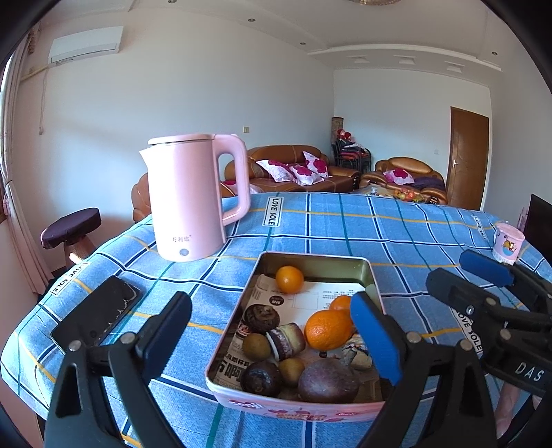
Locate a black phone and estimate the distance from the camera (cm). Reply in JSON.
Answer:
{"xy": [97, 315], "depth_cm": 19.6}

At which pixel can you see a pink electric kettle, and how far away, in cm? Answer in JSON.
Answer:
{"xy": [188, 196], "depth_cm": 32.1}

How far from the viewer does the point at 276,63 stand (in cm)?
251.1

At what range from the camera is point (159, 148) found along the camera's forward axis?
10.90 inches

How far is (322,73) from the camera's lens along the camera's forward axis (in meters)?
3.341

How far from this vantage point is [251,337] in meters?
0.181

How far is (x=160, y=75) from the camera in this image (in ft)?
5.009

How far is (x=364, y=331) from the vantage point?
0.290 feet

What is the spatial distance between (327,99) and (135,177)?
12.955 feet

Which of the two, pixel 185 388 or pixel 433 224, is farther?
pixel 433 224

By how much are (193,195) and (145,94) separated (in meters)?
2.156

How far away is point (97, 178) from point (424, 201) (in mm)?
3633

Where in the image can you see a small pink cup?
(507, 243)

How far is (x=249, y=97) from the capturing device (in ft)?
7.992

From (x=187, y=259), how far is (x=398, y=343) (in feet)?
1.125

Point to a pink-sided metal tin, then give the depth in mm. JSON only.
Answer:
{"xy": [312, 262], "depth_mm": 284}

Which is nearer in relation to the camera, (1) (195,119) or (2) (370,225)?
(2) (370,225)

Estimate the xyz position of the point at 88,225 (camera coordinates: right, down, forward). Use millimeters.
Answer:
(-1361, -77, 1148)

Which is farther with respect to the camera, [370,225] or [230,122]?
[230,122]

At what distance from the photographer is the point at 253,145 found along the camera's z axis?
9.060 feet

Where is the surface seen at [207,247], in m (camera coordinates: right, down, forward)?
(-0.111, 0.021, 0.364)
